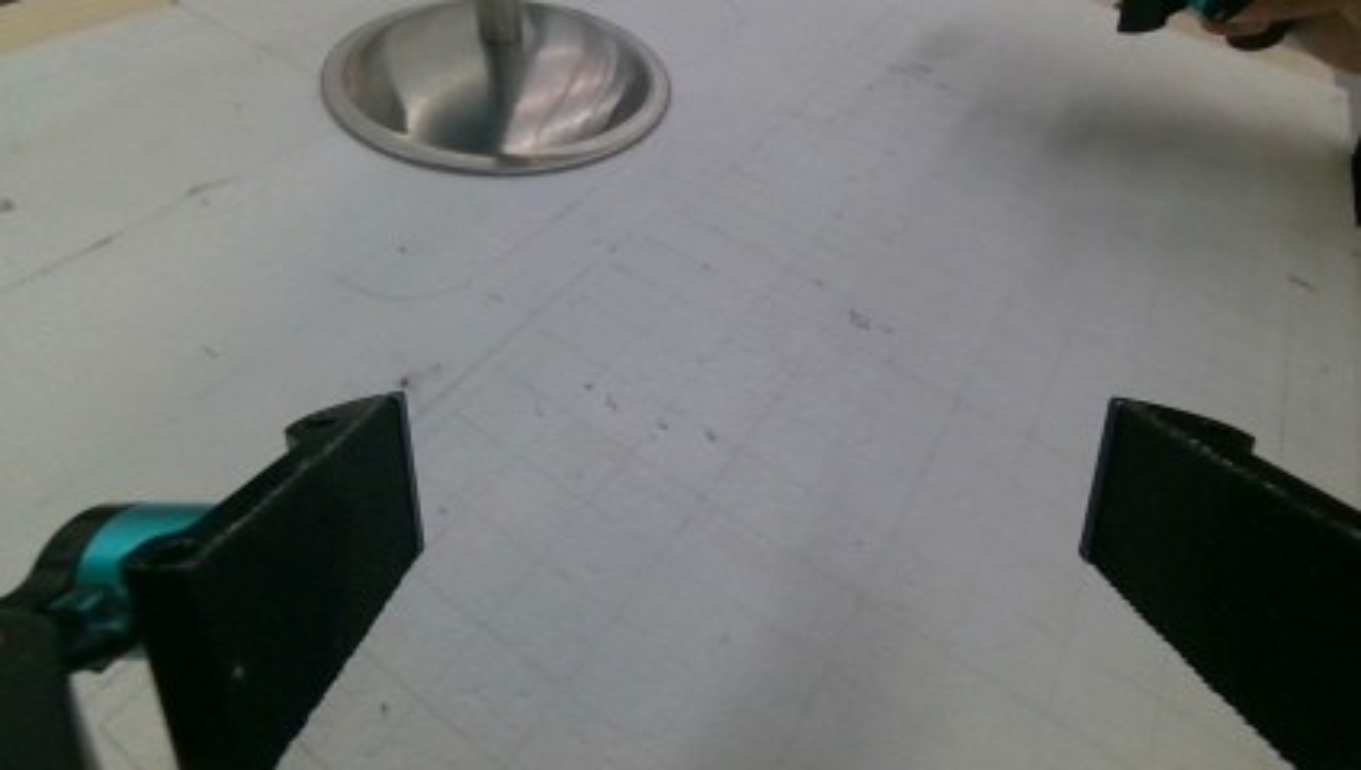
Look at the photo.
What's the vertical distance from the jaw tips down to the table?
The drop is 7.2 cm.
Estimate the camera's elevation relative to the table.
The camera is at 16.3 cm.
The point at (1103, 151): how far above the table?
Its height is 0.0 cm.
